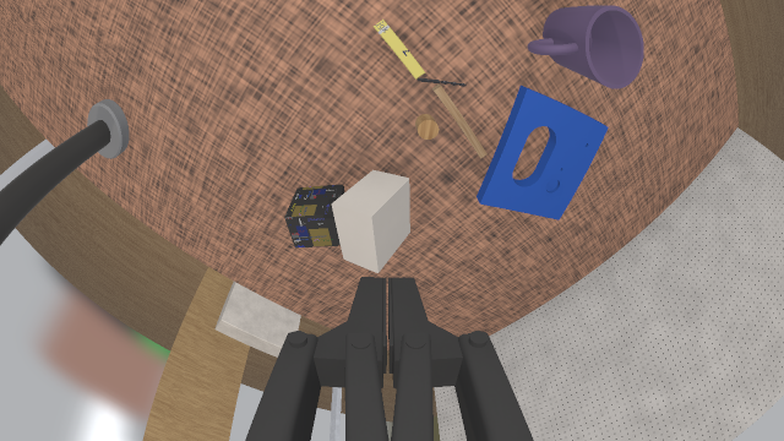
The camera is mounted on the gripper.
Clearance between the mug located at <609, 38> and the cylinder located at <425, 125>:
0.122 m
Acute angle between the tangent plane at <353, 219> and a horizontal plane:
31 deg
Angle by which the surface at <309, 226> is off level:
0 deg
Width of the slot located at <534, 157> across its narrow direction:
0.043 m
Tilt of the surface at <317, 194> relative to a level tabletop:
90 deg
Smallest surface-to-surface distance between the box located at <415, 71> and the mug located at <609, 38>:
0.104 m
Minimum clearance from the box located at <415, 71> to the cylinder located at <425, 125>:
0.045 m
